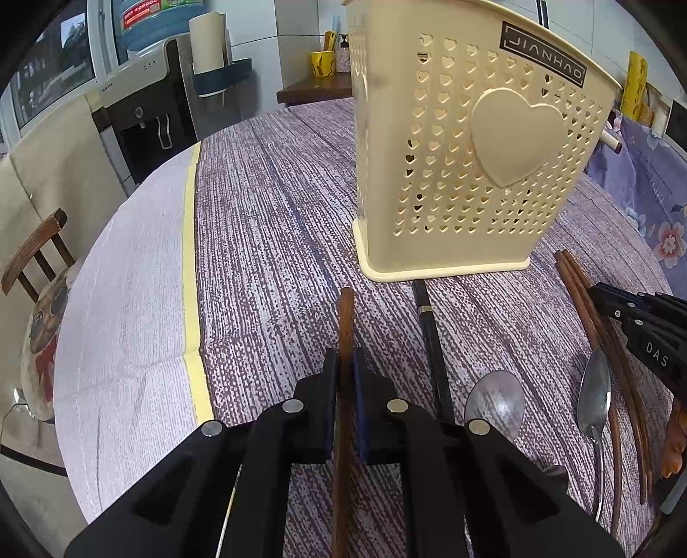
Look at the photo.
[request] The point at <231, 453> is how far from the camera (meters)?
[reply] 0.061 m
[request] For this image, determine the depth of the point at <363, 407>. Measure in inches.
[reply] 3.0 in
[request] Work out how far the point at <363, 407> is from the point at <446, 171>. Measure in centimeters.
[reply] 9.8 cm
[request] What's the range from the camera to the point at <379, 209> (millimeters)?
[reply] 118 mm
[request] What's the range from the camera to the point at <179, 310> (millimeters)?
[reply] 146 mm
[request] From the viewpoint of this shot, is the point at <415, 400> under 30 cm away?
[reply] yes
